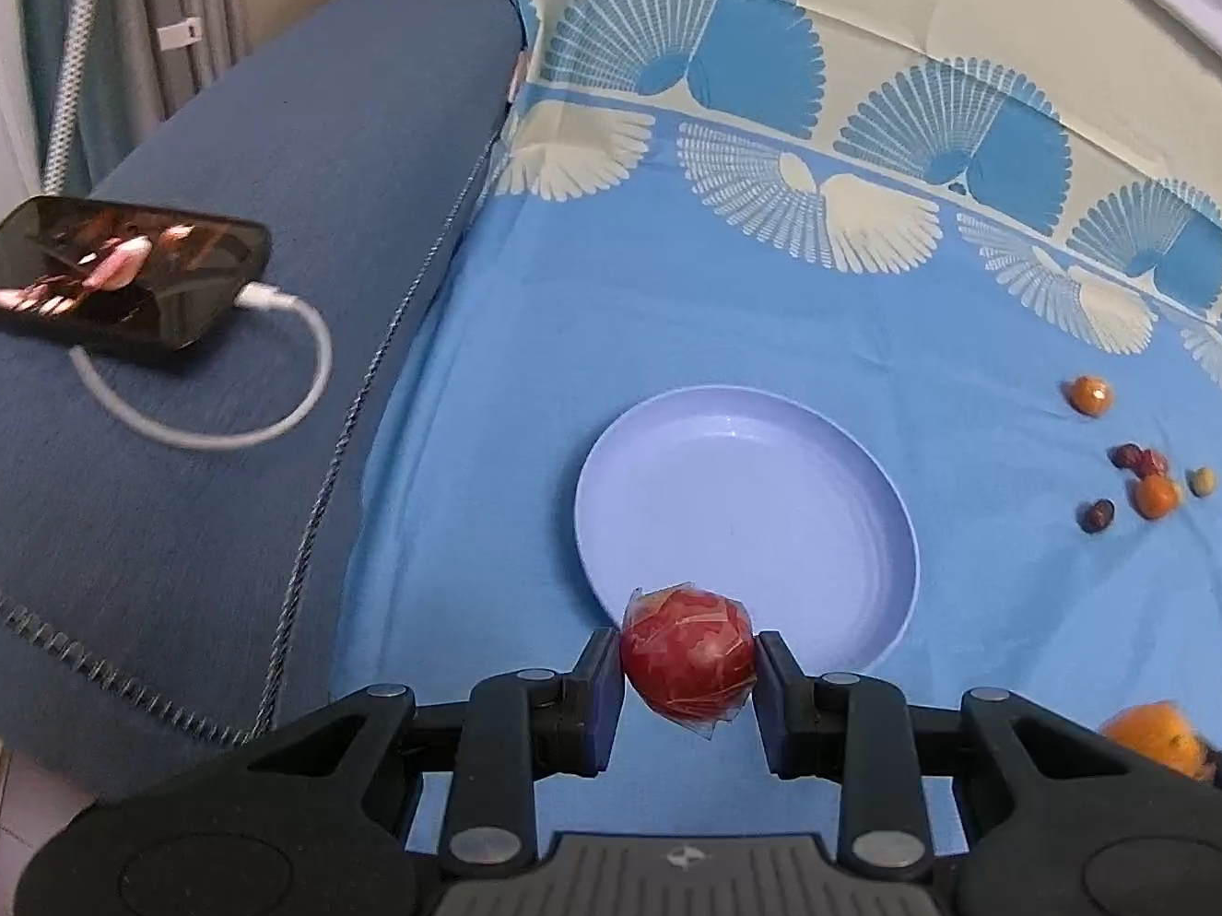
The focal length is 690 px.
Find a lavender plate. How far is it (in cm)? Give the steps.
Pixel: (749, 510)
Edge pixels: (578, 480), (917, 562)
Size in the image = sqrt((917 - 578)^2 + (562 - 480)^2) = 349 px
Physical size ≈ 20.4 cm
Distance = focal length * physical size / size in the image = 690 * 20.4 / 349 = 40.3 cm
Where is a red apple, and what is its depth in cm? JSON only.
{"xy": [689, 653], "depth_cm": 13.4}
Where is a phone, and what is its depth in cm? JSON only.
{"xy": [123, 280], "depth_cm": 19.2}
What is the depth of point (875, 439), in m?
0.475
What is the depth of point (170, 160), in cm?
24.9
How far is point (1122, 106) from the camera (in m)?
0.559
